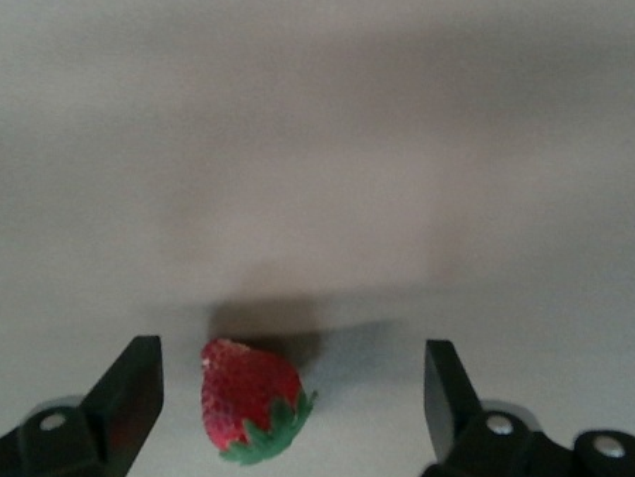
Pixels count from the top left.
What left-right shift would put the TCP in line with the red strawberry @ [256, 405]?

left: 1.1 cm

